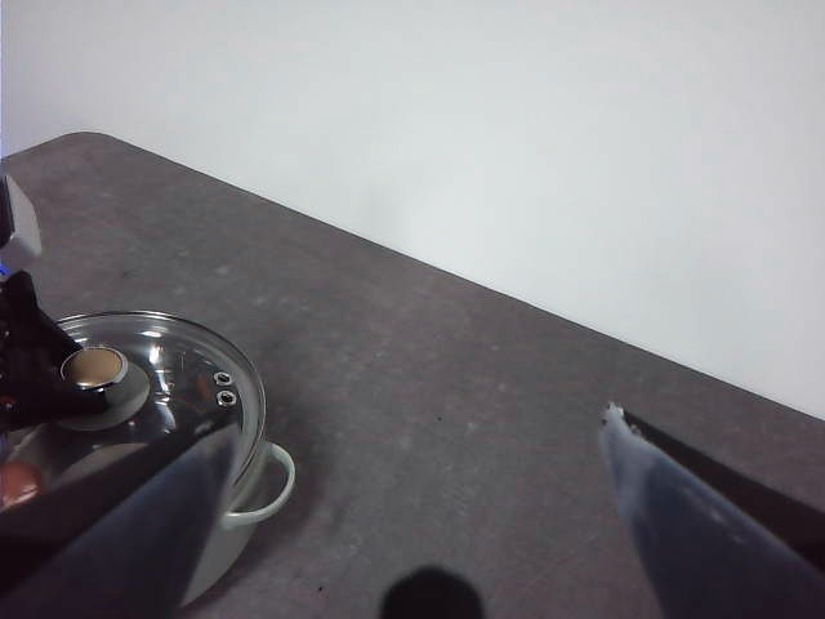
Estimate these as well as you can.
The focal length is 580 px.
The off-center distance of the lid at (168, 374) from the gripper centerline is 22 centimeters left.
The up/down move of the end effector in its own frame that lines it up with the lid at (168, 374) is 16 centimeters down.
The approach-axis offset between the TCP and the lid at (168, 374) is 34 centimeters.
